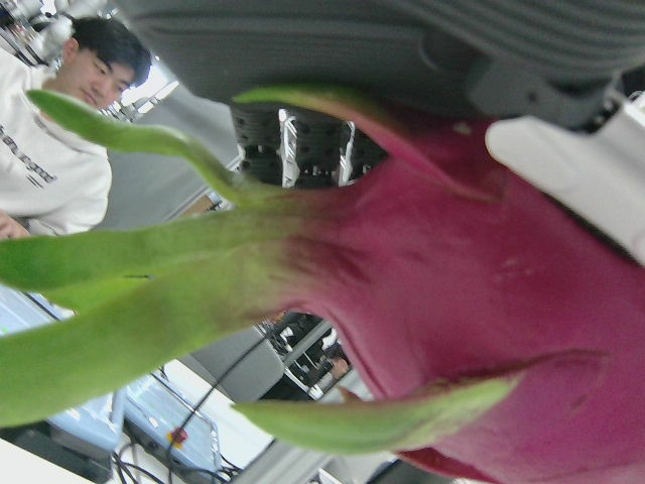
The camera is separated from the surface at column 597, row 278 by 91 millimetres.
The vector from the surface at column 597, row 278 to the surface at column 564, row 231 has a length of 11 millimetres.
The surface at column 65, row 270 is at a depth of 118 millimetres.
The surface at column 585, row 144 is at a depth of 75 millimetres.
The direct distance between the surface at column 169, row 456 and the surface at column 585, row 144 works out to 839 millimetres.
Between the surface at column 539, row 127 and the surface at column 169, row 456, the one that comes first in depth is the surface at column 539, row 127.
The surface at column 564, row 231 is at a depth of 92 millimetres.
